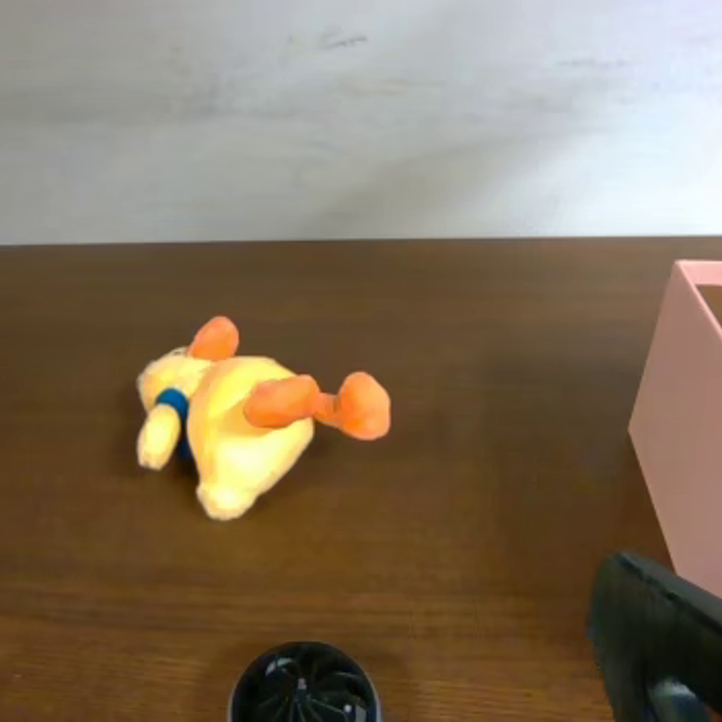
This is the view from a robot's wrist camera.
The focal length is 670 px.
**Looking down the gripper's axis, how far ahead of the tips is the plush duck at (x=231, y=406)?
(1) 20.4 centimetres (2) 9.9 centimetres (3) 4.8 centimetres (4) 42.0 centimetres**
1

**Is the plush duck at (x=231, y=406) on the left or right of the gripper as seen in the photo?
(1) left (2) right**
1

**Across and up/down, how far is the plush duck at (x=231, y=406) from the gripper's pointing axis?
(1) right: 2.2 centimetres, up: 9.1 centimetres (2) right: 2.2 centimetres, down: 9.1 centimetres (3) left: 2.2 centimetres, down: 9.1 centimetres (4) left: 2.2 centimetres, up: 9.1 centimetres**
3

